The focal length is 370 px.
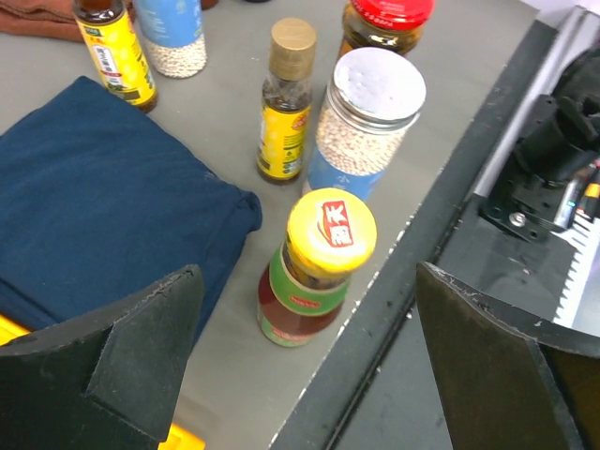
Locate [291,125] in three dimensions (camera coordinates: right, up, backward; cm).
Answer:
(-1.0, 7.5, -27.3)

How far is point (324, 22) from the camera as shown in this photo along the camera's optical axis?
1.481 ft

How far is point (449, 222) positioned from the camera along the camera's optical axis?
1.233 feet

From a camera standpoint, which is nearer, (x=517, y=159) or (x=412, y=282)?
(x=412, y=282)

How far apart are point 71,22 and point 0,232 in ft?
0.814

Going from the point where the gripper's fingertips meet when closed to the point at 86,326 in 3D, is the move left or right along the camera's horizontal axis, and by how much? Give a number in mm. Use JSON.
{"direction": "left", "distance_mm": 53}

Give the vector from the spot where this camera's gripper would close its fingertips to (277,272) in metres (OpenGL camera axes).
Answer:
(-0.014, -0.002, -0.021)

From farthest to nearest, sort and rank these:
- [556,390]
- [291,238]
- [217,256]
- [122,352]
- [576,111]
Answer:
1. [576,111]
2. [217,256]
3. [291,238]
4. [122,352]
5. [556,390]

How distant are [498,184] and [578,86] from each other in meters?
0.112

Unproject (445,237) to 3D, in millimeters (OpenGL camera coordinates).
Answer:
(141, -12, -365)

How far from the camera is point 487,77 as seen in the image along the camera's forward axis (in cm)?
45.3

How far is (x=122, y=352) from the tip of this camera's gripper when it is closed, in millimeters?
77

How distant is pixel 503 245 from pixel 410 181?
109 mm

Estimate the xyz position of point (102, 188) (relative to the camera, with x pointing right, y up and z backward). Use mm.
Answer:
(-156, 28, -281)

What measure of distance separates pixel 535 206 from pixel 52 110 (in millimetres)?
466

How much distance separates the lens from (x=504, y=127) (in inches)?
17.25

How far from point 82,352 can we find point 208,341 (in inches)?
8.90

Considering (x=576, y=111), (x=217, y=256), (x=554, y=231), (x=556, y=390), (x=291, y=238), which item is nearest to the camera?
(x=556, y=390)

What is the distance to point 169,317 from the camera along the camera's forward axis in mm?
116

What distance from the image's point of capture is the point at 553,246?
356 mm

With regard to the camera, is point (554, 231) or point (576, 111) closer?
point (576, 111)

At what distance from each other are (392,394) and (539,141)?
0.277 metres

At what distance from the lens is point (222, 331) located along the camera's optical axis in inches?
11.48

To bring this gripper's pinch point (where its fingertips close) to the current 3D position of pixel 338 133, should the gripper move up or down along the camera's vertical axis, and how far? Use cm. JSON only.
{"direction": "up", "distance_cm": 7.7}

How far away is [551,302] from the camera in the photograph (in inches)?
13.05

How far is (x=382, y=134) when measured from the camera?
0.219 m
